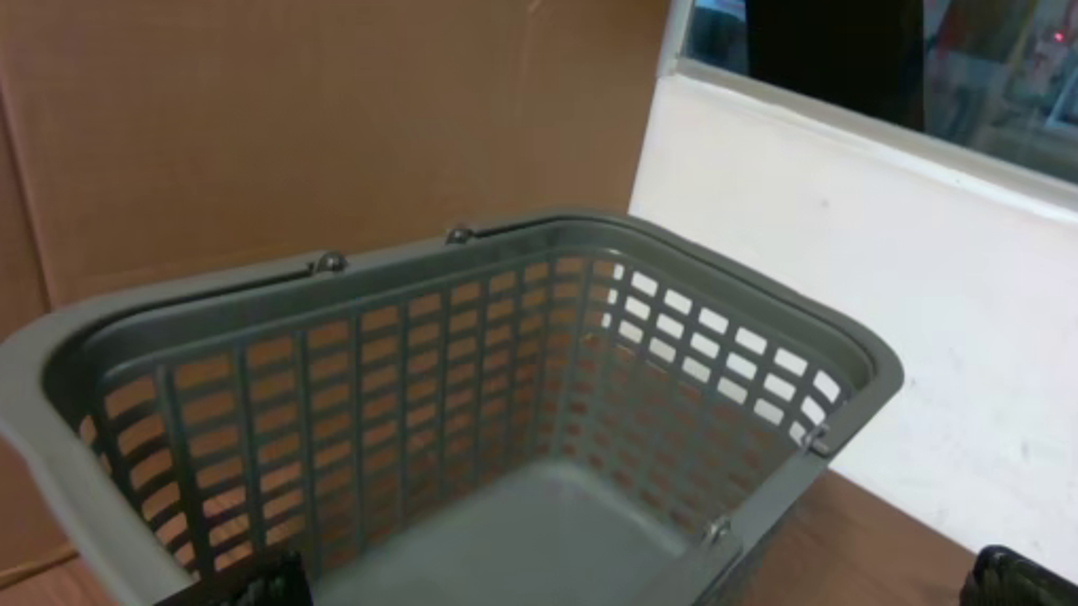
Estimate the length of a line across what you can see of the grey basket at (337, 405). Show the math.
Physical size ≈ 32.7 cm
Edges: (30, 465), (824, 465)
Apparent size = 824 - 30 = 794 px
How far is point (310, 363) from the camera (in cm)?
41.1
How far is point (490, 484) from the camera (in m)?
0.614
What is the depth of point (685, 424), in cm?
58.3
